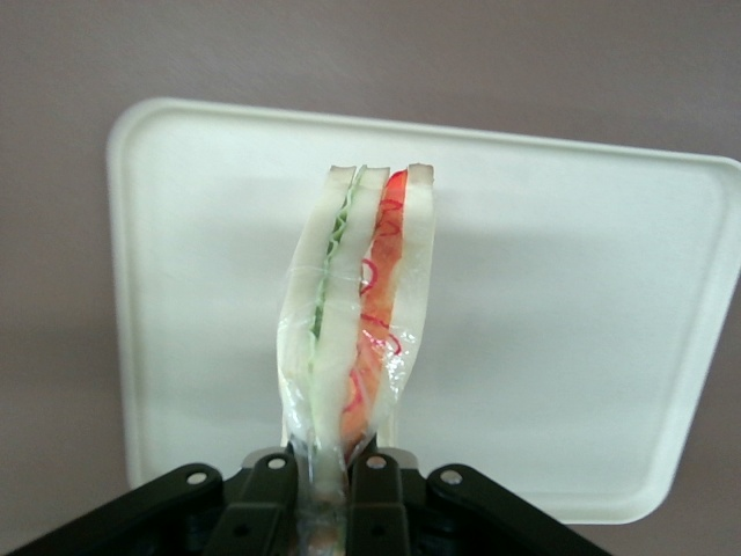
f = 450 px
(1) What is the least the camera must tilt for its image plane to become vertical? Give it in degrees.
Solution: 74
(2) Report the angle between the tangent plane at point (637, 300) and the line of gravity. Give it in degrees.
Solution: 90
